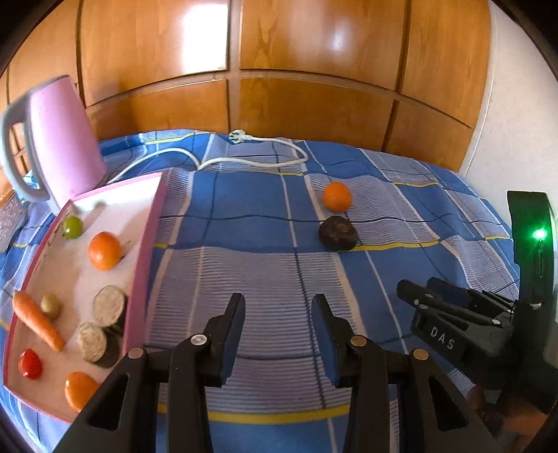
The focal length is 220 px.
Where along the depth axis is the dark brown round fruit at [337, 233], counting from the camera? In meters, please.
0.208 m
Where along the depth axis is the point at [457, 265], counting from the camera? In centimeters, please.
19.8 cm
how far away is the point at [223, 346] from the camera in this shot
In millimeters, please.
74 mm
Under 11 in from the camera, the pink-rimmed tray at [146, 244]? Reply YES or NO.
YES
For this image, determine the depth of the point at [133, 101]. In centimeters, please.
30.8 cm
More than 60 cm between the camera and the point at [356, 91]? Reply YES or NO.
NO
